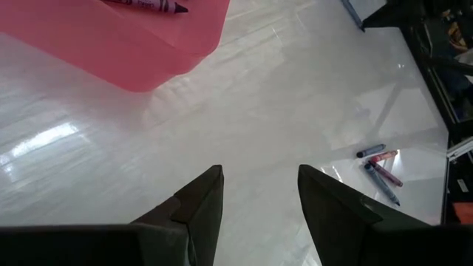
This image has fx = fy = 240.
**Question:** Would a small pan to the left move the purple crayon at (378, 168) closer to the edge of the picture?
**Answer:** Yes

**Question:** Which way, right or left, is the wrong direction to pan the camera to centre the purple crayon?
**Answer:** Left

